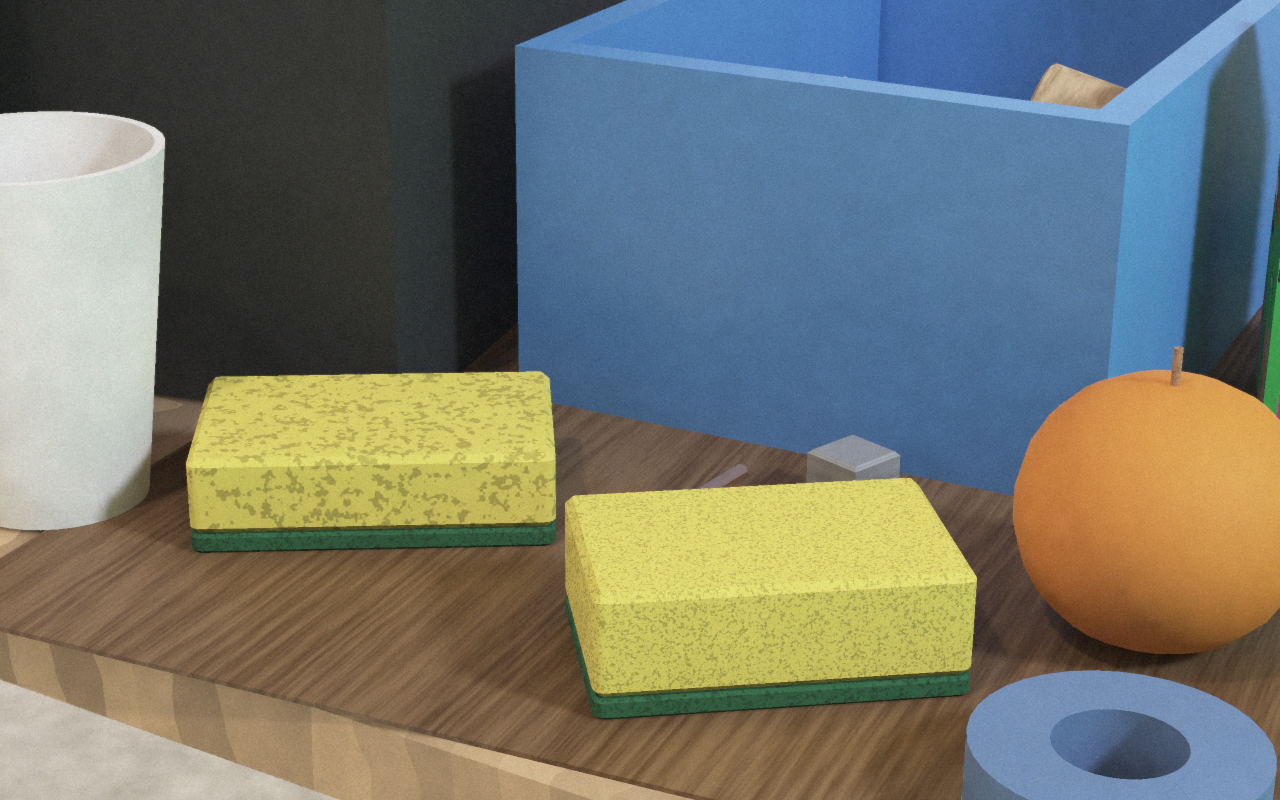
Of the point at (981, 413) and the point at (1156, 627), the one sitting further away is the point at (981, 413).
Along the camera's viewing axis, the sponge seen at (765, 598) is 58.2 cm out.
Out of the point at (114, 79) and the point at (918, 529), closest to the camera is the point at (918, 529).
